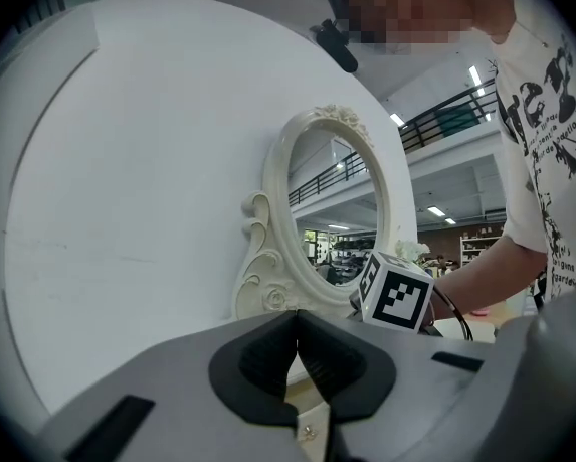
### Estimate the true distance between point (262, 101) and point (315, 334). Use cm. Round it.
63

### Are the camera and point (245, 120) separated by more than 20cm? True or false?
true

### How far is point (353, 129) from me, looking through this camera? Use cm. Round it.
51

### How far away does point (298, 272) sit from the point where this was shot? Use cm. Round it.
35

